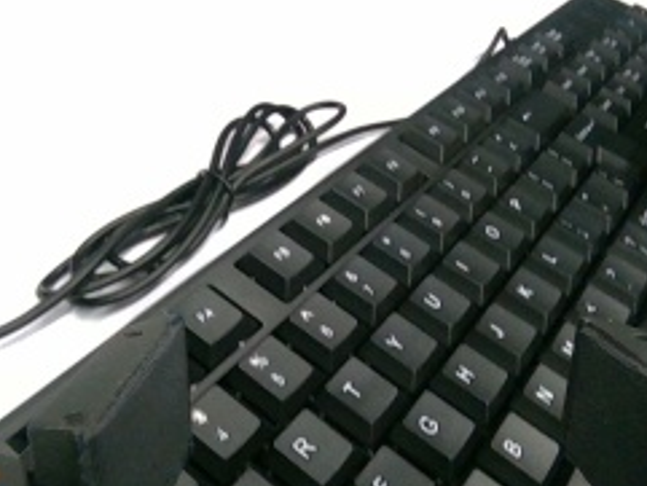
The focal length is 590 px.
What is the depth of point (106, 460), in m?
0.067
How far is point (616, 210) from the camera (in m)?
0.201
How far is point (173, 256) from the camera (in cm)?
17.2
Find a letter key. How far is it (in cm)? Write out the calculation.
Pixel: (390, 398)
Edges: (331, 379), (389, 423)
Span in the image = √((389 - 331)² + (423 - 379)²) = 73 px
Actual span ≈ 1.7 cm
Depth = focal length × actual span / span in the image = 590 × 1.7 / 73 = 13.7 cm
